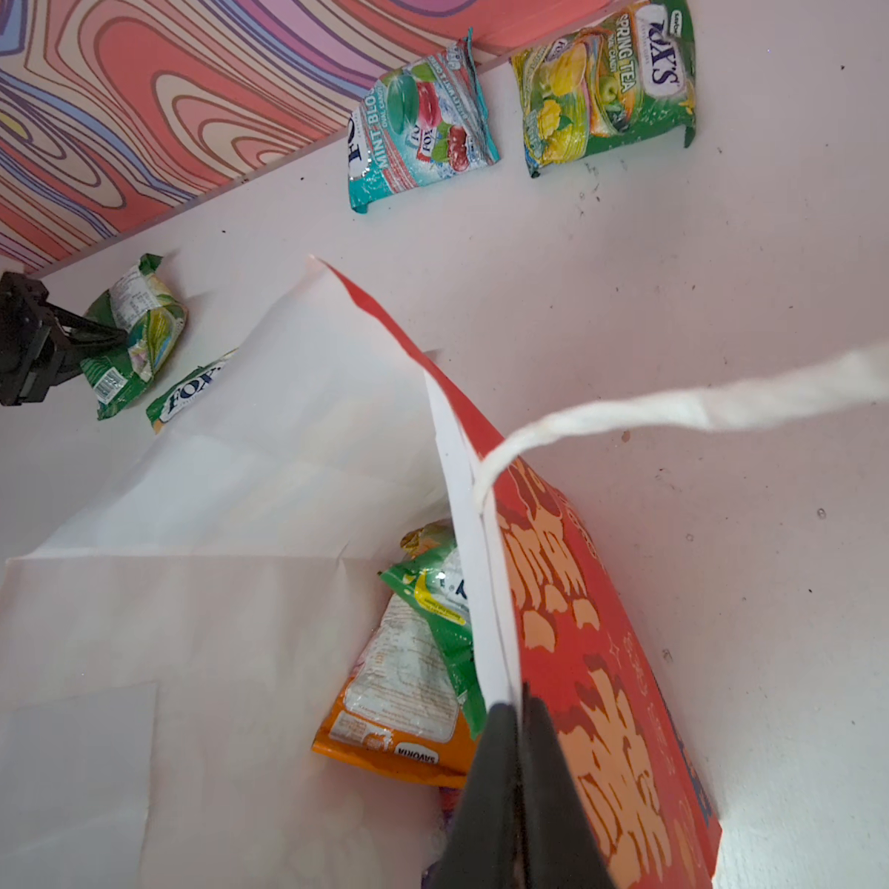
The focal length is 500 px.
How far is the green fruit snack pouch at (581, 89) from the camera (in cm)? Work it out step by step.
Actual span: about 13.9 cm
Opposite edges: (520, 102), (693, 67)
Span in pixels = sqrt((693 - 520)^2 + (102 - 67)^2) = 177 px
Distance = focal length * actual span / span in pixels = 500 * 13.9 / 177 = 39.3 cm
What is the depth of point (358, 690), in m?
0.255
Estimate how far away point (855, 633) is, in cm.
28.3
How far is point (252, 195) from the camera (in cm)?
57.0
